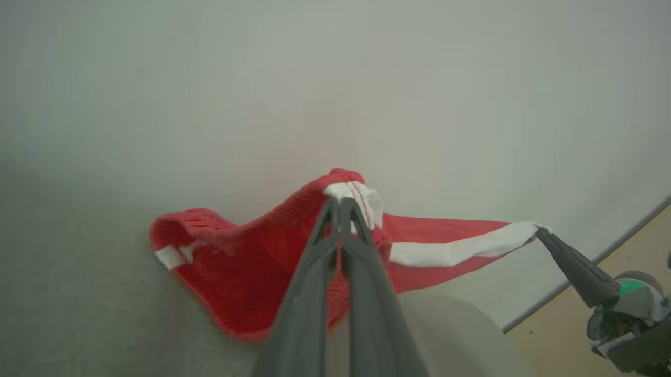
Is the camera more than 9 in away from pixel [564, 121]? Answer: yes
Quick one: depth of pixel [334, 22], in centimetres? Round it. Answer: Maybe 29 cm.
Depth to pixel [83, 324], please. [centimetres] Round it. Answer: It's 13 cm away.
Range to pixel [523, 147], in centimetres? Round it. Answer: Approximately 50 cm.
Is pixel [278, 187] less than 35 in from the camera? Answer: yes
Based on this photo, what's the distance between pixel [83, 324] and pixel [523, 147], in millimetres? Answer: It's about 660 mm.
